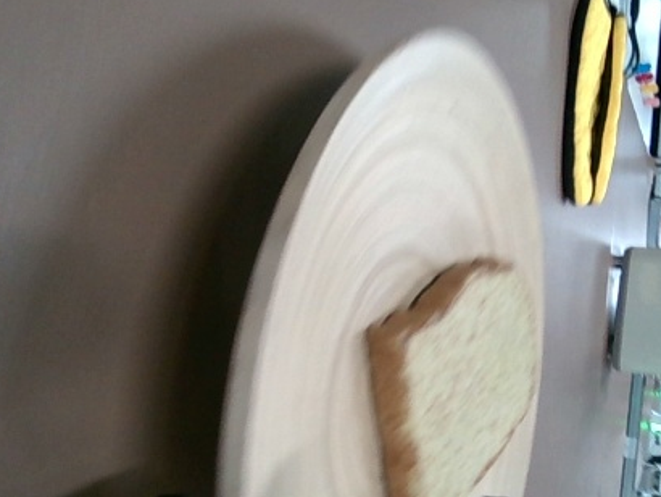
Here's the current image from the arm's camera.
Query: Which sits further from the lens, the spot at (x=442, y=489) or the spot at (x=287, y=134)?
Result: Between the spot at (x=287, y=134) and the spot at (x=442, y=489), the more distant from the lens is the spot at (x=442, y=489).
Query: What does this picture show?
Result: It shows a sideways close-up of a slice of bread on a pale round plate, with a few other items in the background.
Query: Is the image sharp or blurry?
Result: It is rather soft and blurry.
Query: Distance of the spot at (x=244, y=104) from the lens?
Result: The z-distance from the camera to the spot at (x=244, y=104) is 211mm.
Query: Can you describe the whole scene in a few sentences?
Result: A slice of bread with a brown crust rests on a pale round plate, which sits on a plain greyish-brown surface. The view is turned sideways, and a yellow and black padded item lies near the top right. A light grey object and some blurry clutter can be seen along the right edge.
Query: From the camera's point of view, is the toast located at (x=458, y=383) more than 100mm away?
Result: Yes.
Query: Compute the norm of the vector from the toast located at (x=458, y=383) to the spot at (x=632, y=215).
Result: The 3D distance between the toast located at (x=458, y=383) and the spot at (x=632, y=215) comes to 1260mm.
